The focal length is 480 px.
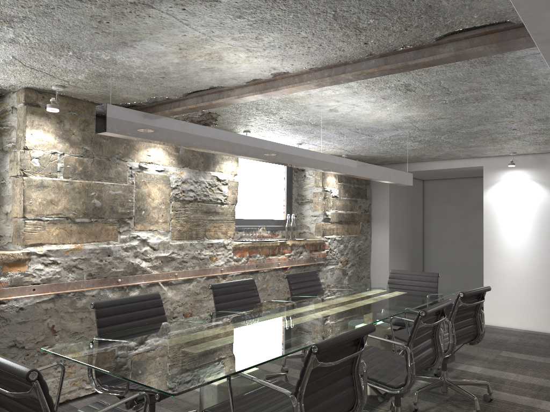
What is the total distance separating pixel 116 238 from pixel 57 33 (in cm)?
178

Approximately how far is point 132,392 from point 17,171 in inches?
66.3

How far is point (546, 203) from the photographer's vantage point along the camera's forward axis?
224 inches

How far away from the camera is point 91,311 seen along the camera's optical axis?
3.44 meters

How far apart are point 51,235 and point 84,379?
3.48ft

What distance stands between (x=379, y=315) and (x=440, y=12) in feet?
5.88

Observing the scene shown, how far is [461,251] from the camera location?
7.60 metres

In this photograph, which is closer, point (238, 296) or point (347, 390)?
point (347, 390)

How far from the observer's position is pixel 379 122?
13.4ft

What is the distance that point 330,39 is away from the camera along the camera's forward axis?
2.25 m

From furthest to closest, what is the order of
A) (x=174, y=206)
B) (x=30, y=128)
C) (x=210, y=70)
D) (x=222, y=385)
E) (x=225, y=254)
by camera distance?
(x=225, y=254) → (x=174, y=206) → (x=30, y=128) → (x=210, y=70) → (x=222, y=385)

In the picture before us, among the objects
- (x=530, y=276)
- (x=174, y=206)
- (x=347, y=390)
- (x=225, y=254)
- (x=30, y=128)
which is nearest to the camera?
(x=347, y=390)

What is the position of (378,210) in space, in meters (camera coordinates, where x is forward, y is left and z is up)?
(7.02, -1.53, -0.07)

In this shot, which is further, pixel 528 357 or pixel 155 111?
pixel 528 357

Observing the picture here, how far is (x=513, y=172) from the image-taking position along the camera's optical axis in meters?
5.93

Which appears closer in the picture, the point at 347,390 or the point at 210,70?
the point at 347,390

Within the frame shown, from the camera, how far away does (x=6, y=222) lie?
3230 millimetres

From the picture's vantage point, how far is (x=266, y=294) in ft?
16.7

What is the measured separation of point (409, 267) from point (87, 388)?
17.6 ft

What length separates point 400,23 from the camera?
207cm

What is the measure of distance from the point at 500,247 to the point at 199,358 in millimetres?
5101

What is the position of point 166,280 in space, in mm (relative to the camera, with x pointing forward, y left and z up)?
(3938, 899, -615)

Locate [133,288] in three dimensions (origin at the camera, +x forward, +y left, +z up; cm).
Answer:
(376, 112, -65)
